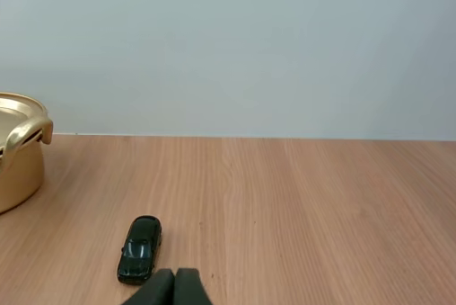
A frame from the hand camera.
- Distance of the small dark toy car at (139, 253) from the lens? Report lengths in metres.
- Along the camera's viewing axis, the small dark toy car at (139, 253) is 0.277 metres out.
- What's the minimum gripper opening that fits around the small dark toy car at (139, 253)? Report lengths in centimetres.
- Edge to edge, the small dark toy car at (139, 253) spans 2.8 centimetres.
